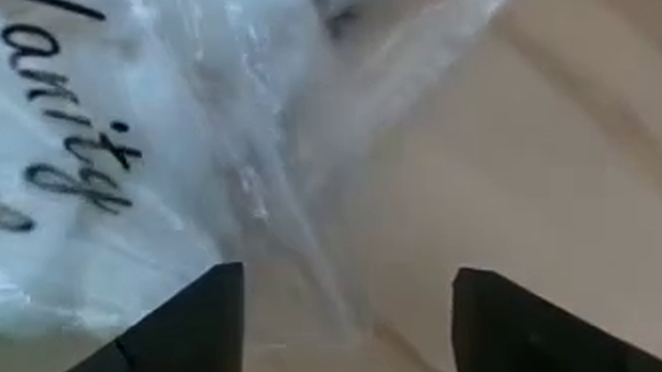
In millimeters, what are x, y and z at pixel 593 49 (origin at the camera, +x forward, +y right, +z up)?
(137, 54, 28)

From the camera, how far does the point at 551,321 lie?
0.085 metres

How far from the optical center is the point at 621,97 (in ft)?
0.450

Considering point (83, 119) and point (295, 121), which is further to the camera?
point (295, 121)

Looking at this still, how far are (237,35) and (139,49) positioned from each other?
0.68 inches

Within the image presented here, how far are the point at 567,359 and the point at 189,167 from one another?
70mm

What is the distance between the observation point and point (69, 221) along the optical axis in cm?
10.9

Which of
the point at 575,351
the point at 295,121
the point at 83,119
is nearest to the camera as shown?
the point at 575,351

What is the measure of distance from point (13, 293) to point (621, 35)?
0.422 ft

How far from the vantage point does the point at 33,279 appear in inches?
4.32

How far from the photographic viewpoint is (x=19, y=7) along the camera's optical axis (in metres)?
0.104

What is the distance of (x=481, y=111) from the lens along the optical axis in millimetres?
137

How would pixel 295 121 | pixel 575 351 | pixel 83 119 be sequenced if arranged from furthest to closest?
pixel 295 121 > pixel 83 119 > pixel 575 351

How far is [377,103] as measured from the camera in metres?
0.136

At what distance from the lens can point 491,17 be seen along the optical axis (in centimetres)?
13.7

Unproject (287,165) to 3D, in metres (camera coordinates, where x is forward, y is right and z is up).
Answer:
(0.130, -0.009, 0.004)

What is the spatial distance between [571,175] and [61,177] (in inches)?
3.90

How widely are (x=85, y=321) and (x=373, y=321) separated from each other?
0.056 m

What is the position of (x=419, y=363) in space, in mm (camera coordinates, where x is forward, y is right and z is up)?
(134, 18, -36)

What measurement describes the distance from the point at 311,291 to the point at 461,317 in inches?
1.57

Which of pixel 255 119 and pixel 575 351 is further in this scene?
pixel 255 119

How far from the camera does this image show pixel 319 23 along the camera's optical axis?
0.411ft

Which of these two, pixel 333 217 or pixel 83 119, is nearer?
pixel 83 119
